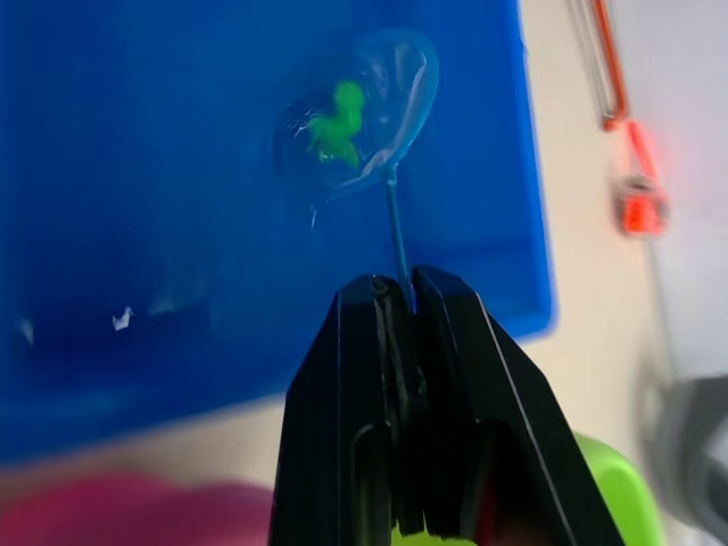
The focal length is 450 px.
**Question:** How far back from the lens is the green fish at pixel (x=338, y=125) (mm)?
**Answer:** I'd estimate 178 millimeters.

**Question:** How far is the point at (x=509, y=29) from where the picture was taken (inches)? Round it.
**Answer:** 8 inches or so.

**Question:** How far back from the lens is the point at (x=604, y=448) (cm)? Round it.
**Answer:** Approximately 23 centimeters.

